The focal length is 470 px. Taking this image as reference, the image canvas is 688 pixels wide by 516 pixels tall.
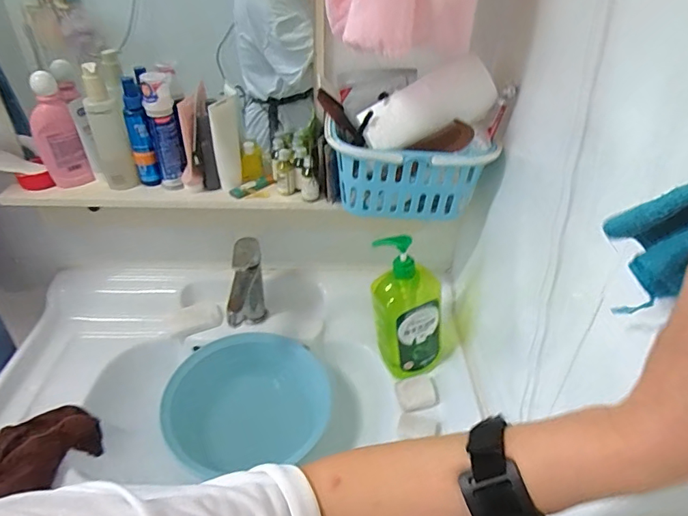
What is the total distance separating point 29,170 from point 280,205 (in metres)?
0.410

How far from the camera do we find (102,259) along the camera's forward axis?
0.950 meters

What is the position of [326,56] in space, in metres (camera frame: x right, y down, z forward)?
(-0.026, -0.301, 0.705)

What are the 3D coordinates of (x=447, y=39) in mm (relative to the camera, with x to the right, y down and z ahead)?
(123, -261, 565)

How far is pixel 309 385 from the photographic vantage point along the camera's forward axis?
90.4cm

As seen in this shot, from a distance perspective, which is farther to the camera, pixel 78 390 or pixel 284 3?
pixel 284 3

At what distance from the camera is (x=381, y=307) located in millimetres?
794

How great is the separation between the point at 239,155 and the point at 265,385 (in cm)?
42.6

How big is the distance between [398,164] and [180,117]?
1.092 ft

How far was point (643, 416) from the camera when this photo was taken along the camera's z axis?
0.256 metres

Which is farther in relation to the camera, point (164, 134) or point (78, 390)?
point (78, 390)

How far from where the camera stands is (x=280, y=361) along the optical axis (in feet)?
2.985

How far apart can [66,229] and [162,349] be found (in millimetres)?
300

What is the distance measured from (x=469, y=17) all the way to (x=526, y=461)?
493 millimetres

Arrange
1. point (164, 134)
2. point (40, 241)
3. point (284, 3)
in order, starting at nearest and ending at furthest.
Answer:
point (164, 134)
point (40, 241)
point (284, 3)

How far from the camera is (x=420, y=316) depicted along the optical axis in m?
0.767

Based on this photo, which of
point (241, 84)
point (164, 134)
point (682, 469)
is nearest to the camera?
point (682, 469)

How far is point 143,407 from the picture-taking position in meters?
0.829

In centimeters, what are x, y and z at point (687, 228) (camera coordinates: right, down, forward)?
(22.6, -1.9, 31.1)

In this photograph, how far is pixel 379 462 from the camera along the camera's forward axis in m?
0.312

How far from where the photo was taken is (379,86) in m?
0.742

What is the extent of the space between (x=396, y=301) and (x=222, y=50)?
1002mm

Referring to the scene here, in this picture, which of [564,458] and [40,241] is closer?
[564,458]
